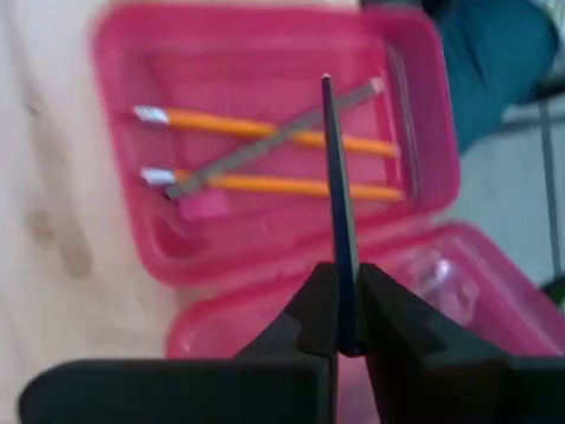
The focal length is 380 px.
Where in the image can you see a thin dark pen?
(338, 200)

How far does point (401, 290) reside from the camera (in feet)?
0.28

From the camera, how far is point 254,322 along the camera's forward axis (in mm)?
214

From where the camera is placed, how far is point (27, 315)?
0.640 feet

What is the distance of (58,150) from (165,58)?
2.95 inches

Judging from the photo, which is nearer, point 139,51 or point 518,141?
point 139,51

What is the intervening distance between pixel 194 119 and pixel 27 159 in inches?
3.26

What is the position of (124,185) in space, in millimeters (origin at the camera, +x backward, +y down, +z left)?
(-204, -14, 81)

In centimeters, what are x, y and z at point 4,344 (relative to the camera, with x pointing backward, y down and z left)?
(-19.1, 6.3, 13.2)

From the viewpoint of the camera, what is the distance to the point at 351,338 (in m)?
0.09

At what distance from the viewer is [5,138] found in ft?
0.63

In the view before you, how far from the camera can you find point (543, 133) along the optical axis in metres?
1.70

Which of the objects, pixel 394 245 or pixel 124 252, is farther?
pixel 394 245

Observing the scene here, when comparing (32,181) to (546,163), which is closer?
(32,181)

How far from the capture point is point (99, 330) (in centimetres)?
20.8

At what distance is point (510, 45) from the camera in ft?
1.92

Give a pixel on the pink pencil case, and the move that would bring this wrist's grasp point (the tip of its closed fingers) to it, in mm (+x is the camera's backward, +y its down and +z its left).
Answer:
[426,154], offset (-166, -62, -87)

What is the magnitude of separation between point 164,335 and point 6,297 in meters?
0.08

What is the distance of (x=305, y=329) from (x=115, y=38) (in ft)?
0.67
